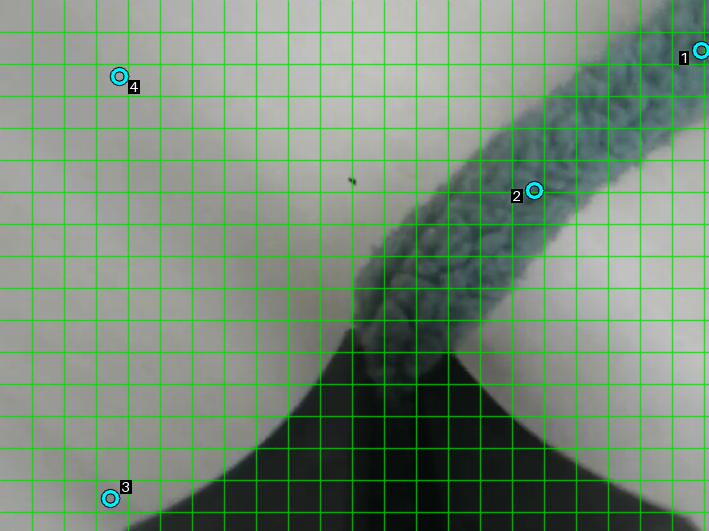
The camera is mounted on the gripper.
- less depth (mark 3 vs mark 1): mark 1
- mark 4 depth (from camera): 5.8 inches
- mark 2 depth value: 4.8 inches
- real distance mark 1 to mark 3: 6.6 inches
